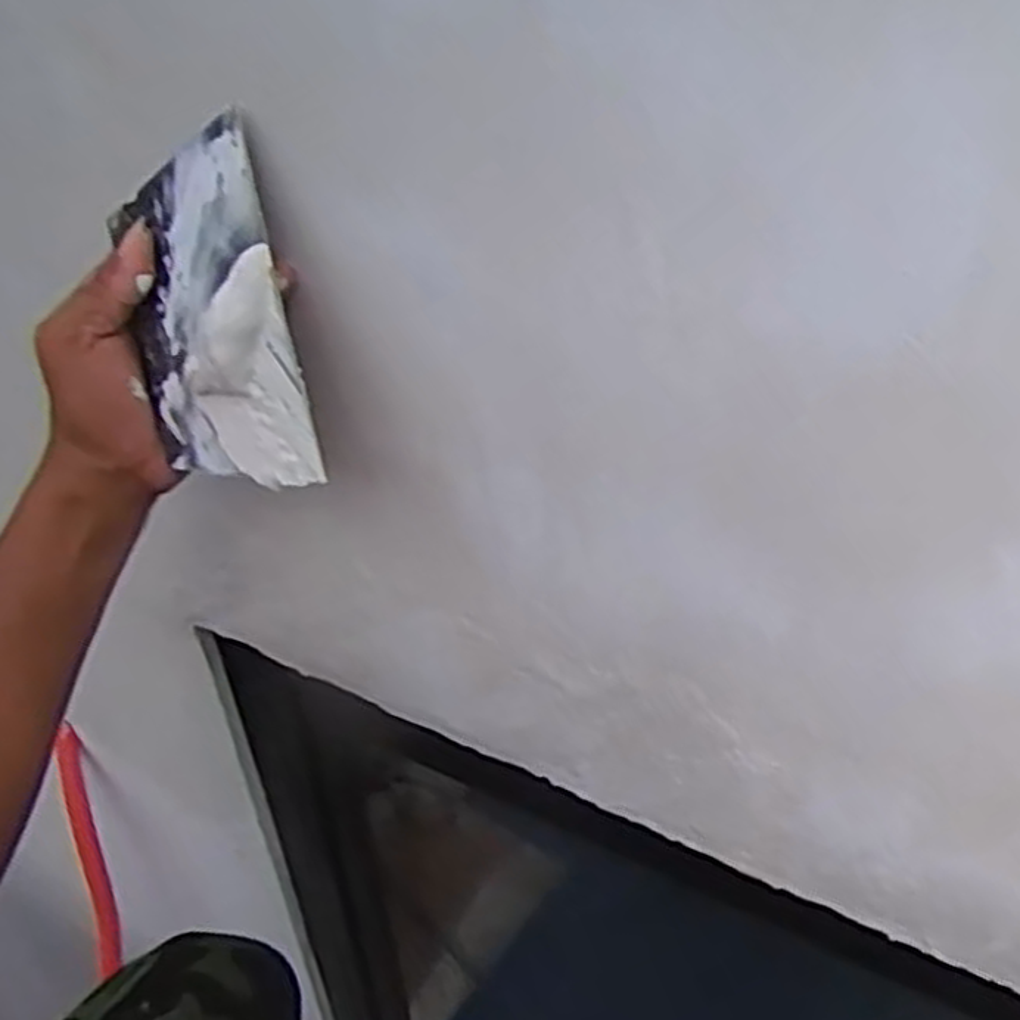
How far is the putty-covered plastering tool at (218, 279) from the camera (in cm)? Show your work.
Opposite edges: (213, 118), (302, 488)
Actual size across the view ≈ 15.8 cm
Size in the image = √((302 - 213)² + (488 - 118)²) = 381 px
Focal length ≈ 1050 px
Depth = focal length · actual size / size in the image = 1050 · 15.8 / 381 = 43.5 cm
